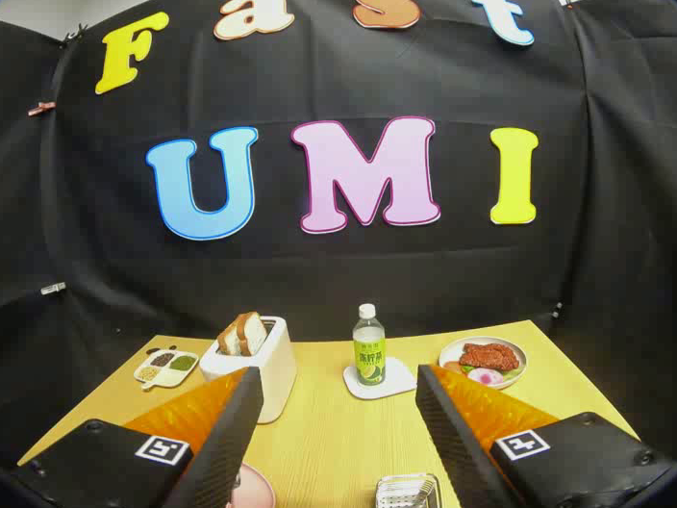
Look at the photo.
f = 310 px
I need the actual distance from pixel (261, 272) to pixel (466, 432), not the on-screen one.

Just about 81.8 centimetres.

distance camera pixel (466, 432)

8.2 centimetres or so.

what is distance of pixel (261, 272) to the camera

That's 85.8 centimetres.

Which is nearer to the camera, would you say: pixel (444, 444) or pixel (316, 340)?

Pixel (444, 444) sits closer.

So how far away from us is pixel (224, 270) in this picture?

It's 86.5 centimetres away.

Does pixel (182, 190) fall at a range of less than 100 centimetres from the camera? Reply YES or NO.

YES

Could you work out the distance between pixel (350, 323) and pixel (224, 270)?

Looks like 40.1 centimetres.

